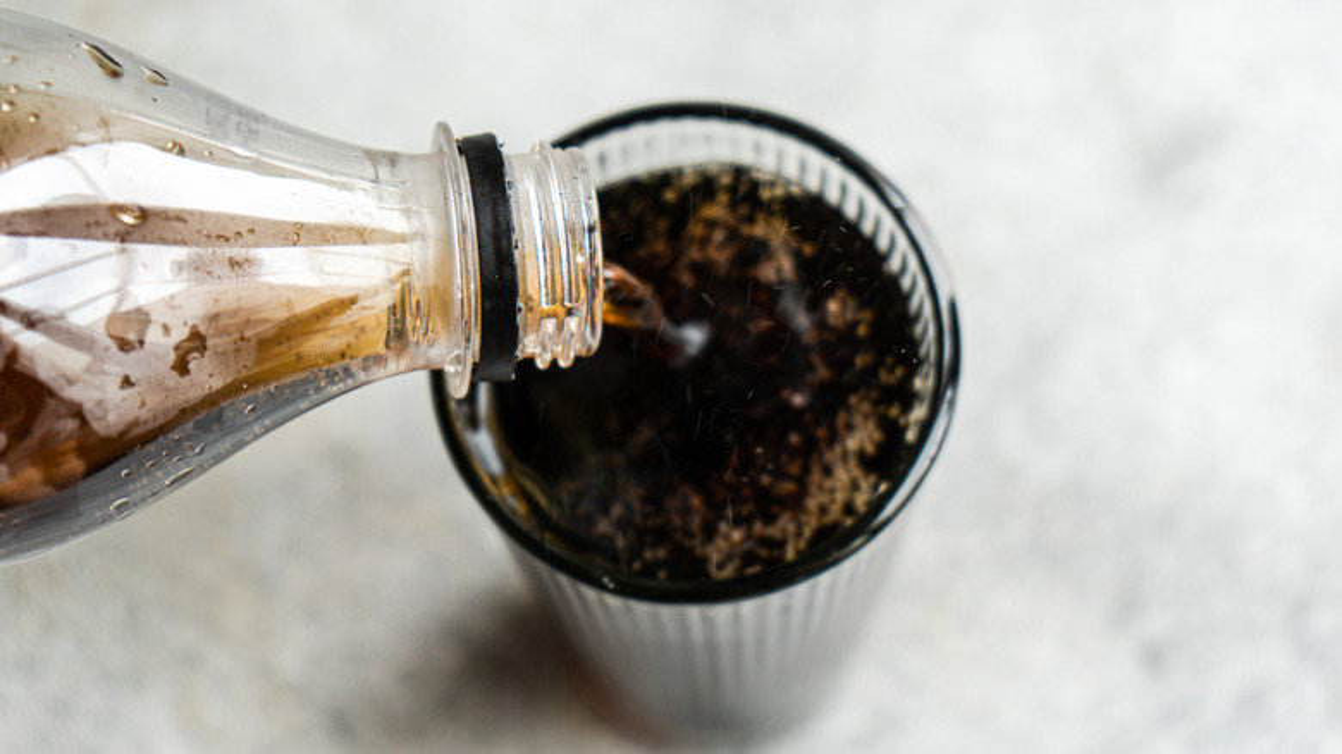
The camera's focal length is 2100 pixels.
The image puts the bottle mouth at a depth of 26.0 centimeters.
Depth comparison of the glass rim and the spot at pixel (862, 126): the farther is the spot at pixel (862, 126).
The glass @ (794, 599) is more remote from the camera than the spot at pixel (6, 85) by 4.0 centimeters.
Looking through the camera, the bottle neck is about 25.5 centimeters away.
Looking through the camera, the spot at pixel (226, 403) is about 25.7 centimeters away.
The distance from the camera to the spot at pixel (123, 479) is 25.7 centimeters.
